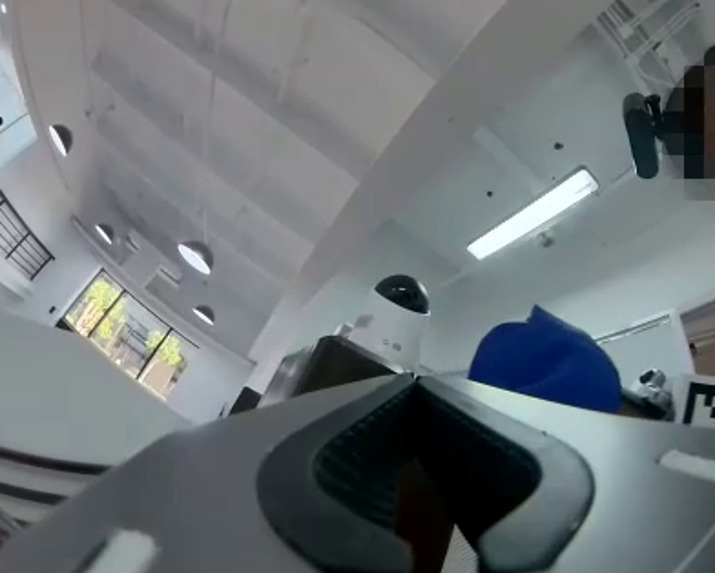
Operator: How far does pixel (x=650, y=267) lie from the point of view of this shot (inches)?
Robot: 60.9 in
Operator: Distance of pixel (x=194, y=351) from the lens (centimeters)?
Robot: 586.1 cm
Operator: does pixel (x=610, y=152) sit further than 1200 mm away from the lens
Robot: yes
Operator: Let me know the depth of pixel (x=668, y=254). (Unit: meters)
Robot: 1.408 m
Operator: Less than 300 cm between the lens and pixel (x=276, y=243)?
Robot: no
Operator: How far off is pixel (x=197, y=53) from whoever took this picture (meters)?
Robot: 2.334 m
